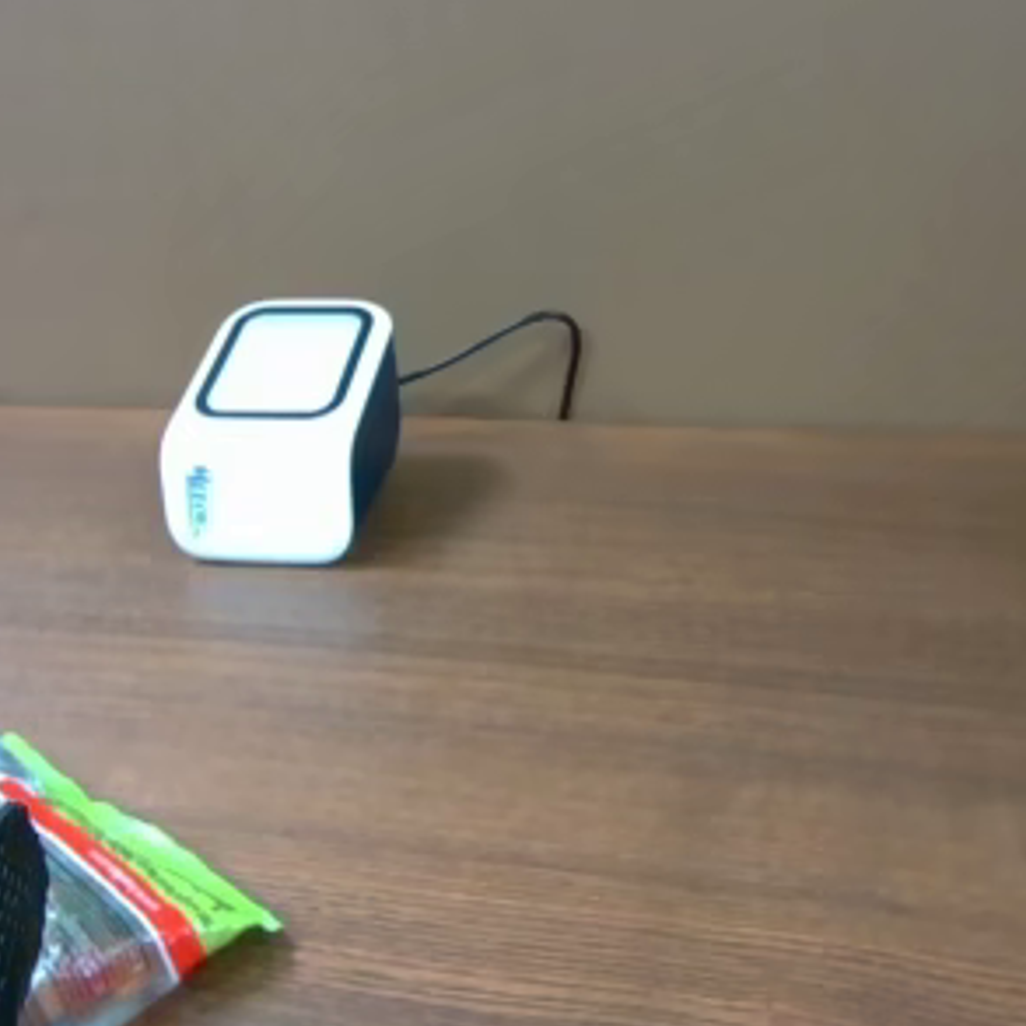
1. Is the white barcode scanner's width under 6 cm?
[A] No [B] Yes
A
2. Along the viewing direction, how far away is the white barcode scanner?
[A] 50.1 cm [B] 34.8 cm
A
